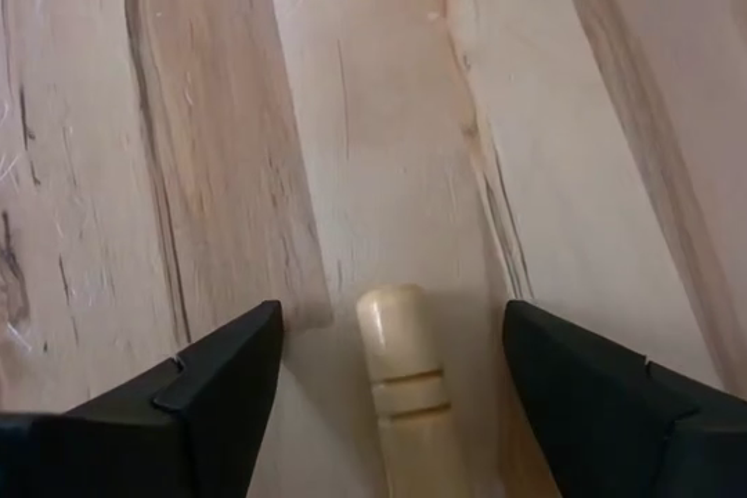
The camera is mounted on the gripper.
**Question:** my fingertips and the pale wooden handle at (401, 394), less than 0.87 centimetres apart? Answer yes or no.
**Answer:** no

